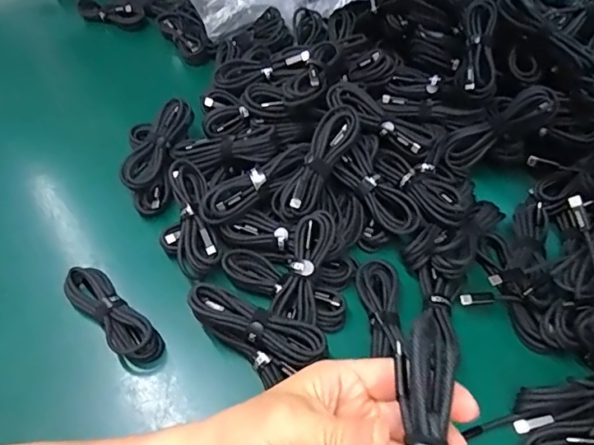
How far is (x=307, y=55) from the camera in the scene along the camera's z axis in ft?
1.71

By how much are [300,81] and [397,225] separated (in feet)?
0.56

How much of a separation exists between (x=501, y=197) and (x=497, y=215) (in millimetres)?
54

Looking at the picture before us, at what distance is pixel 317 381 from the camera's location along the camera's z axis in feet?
0.80

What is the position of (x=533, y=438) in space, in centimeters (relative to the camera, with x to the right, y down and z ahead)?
(16.4, 14.9, 33.7)

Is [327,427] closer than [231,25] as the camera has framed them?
Yes

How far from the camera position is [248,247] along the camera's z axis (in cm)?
43.1

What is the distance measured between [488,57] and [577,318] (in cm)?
26.7

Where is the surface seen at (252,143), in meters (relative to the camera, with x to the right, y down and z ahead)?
(-0.042, -0.075, 0.463)

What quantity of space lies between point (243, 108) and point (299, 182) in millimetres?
129

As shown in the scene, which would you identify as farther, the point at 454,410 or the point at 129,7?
the point at 129,7

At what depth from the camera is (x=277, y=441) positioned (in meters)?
0.22

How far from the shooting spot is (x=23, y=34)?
2.279 ft

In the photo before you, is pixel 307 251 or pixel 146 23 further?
pixel 146 23

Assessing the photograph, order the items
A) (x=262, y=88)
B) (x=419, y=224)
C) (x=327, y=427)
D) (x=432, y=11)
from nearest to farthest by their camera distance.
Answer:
(x=327, y=427) → (x=419, y=224) → (x=262, y=88) → (x=432, y=11)

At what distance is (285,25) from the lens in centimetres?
59.3

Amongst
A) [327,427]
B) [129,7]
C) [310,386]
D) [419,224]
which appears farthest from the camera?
[129,7]

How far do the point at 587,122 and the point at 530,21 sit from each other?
0.373 feet

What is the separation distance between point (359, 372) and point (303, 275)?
0.15m

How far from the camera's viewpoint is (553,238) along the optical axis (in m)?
0.44

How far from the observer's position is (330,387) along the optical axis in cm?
24.3

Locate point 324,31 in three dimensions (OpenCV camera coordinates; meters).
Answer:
(0.033, -0.231, 0.587)

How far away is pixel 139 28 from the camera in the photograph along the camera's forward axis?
2.301 feet
